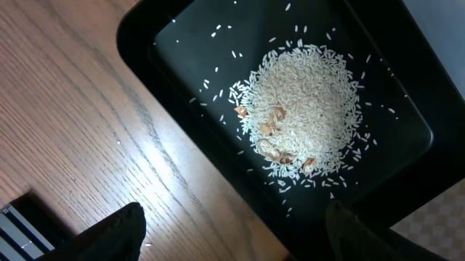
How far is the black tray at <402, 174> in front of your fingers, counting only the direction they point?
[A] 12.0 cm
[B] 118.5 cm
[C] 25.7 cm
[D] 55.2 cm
A
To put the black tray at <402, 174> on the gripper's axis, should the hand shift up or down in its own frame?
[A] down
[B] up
A
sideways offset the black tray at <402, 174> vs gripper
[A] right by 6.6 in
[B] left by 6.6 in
A
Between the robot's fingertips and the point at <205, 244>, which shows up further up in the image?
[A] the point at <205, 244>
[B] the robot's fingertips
B
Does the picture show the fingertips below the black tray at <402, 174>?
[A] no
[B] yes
B
